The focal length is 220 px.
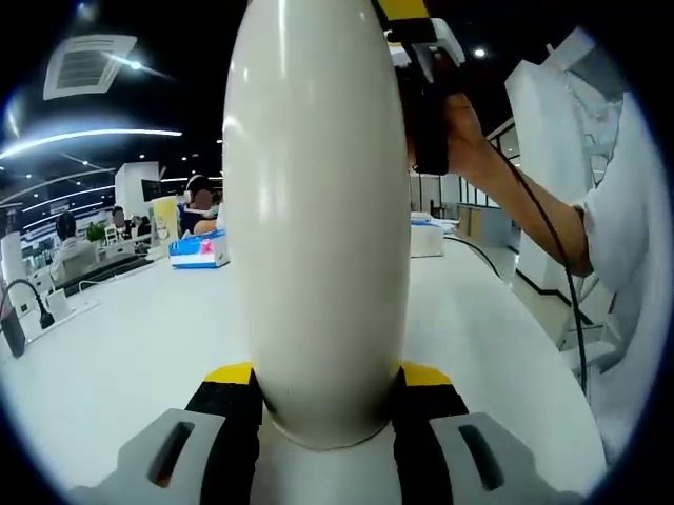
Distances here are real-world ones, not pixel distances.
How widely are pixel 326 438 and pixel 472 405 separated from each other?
7.9cm

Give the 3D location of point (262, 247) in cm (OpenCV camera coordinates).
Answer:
(-2.1, -0.3, 6.0)

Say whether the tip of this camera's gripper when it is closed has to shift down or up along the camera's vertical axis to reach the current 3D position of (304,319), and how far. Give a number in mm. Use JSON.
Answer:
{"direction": "up", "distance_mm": 33}

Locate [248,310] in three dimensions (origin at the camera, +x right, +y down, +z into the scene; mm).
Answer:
(-31, 18, 70)

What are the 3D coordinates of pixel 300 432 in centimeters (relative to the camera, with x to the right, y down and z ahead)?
(-1.7, 7.7, 7.5)

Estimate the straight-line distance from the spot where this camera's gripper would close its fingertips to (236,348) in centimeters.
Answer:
8.6

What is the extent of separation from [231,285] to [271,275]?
0.26 metres

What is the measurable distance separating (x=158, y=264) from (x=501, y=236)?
15.617 feet

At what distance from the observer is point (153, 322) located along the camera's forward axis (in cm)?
17.3

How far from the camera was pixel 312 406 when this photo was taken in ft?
0.23

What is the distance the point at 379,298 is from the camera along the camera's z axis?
0.215 feet

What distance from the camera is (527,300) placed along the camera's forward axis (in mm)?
1695

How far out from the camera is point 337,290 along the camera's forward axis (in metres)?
0.06

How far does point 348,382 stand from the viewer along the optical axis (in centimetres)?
6.8

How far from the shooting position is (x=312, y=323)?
6.2 centimetres

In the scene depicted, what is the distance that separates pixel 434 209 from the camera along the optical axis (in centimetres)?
520.0

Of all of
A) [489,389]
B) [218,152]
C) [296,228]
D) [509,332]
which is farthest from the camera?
[218,152]

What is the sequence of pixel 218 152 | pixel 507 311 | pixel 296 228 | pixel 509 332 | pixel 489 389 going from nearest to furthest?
pixel 296 228 < pixel 489 389 < pixel 509 332 < pixel 507 311 < pixel 218 152

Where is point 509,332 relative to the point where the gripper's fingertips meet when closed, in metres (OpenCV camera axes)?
(0.146, 0.012, 0.015)

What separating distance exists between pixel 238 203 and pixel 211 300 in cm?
22.8

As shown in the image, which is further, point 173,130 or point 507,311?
point 173,130

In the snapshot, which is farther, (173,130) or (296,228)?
(173,130)

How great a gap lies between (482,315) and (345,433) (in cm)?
16.8

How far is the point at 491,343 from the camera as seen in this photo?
0.13 metres

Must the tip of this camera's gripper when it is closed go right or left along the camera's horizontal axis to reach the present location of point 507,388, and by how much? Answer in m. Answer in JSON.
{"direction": "right", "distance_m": 0.103}

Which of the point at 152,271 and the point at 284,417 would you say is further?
the point at 152,271
